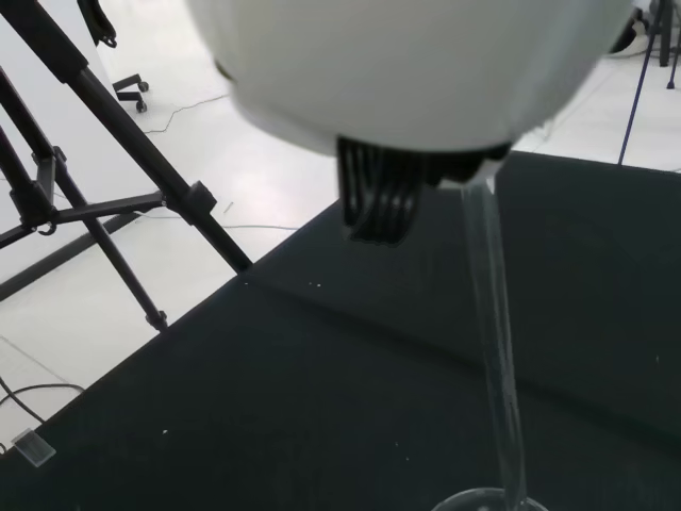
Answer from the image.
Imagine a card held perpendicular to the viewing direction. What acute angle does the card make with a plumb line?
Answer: 33°
